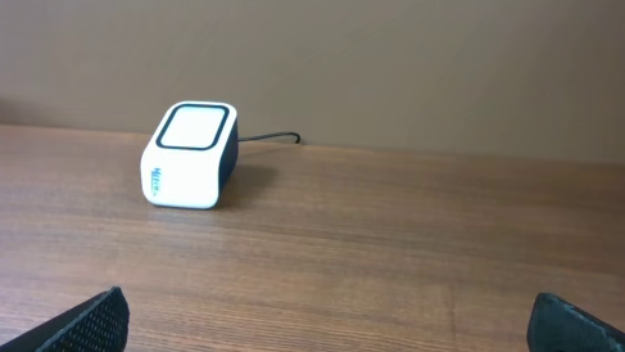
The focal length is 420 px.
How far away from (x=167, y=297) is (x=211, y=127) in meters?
0.207

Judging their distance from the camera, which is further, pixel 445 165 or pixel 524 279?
pixel 445 165

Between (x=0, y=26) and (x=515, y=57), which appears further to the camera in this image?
(x=0, y=26)

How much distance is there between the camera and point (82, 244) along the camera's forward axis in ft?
1.368

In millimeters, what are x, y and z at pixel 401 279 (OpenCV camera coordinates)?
(79, 92, 372)

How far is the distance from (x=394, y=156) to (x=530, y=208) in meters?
0.196

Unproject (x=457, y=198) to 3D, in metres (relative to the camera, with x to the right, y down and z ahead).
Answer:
(0.174, 0.027, 0.494)

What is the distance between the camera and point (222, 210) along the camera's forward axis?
1.553 ft

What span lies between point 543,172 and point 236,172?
41.3 centimetres

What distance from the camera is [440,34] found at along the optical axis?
1.770ft

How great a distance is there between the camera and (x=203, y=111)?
0.510m

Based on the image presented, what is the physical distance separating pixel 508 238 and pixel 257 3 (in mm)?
430

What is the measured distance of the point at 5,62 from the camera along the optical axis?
658mm

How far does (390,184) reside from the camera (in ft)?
1.725

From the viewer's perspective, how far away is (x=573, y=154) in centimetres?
58.8

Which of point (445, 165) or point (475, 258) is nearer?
point (475, 258)

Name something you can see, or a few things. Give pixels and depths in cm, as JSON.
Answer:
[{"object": "scanner", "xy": [190, 156], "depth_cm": 45.5}]

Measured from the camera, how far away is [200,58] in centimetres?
60.7
